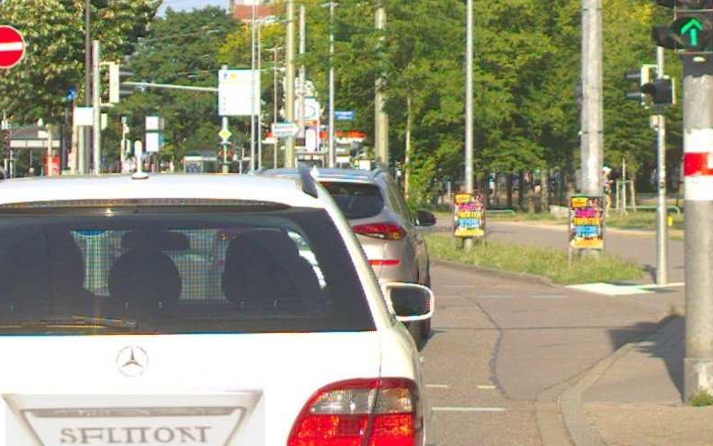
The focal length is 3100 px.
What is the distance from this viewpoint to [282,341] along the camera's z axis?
8.55 metres

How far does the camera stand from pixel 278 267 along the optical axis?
8.54m

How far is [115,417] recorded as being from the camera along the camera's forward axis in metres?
8.27

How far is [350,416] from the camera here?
8363 millimetres
